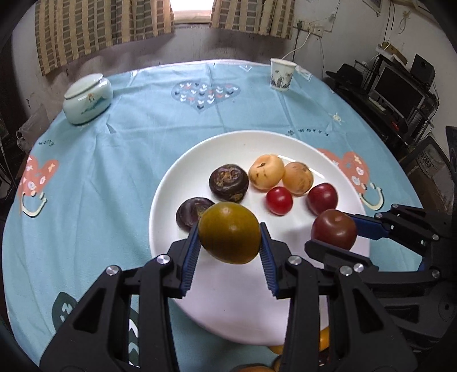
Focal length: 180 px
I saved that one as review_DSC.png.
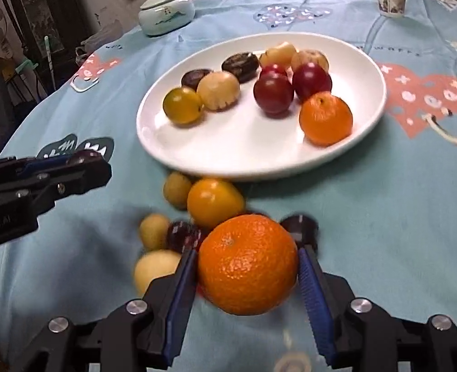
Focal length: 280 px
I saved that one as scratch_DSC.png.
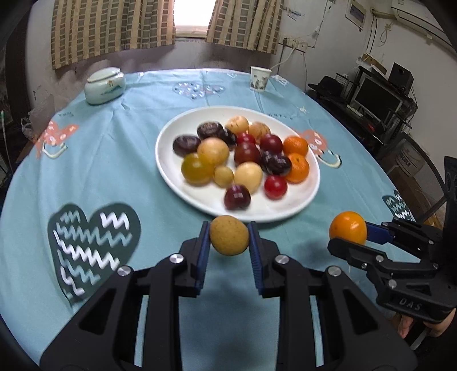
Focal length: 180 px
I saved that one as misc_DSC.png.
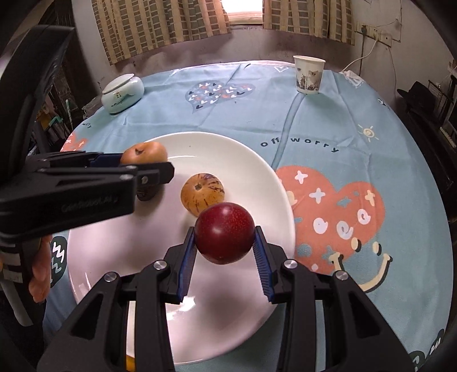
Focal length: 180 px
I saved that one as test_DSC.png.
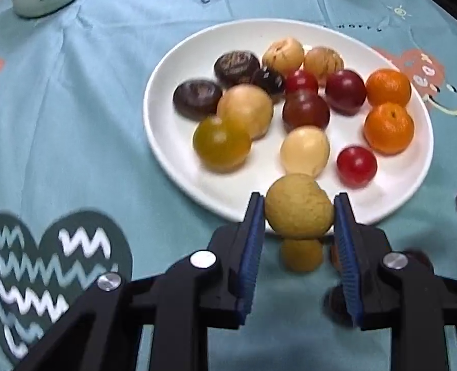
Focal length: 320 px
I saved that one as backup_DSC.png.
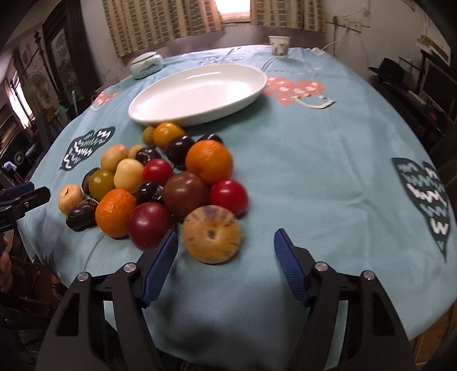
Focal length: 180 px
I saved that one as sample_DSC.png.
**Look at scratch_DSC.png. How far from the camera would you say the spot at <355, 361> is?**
5.8 centimeters

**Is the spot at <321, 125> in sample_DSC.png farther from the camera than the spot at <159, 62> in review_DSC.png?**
No

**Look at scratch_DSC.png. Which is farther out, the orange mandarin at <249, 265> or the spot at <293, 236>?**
The spot at <293, 236>

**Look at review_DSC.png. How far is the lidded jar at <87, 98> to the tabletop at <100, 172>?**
19.2 centimeters

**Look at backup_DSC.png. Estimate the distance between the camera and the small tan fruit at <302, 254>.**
19.0 centimeters

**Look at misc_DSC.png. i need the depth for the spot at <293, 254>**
18.7 centimeters

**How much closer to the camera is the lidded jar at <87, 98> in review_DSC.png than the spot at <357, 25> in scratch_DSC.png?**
13.8 centimeters

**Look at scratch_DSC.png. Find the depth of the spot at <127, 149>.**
29.6 centimeters

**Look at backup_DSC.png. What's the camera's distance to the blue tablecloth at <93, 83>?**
29.9 centimeters

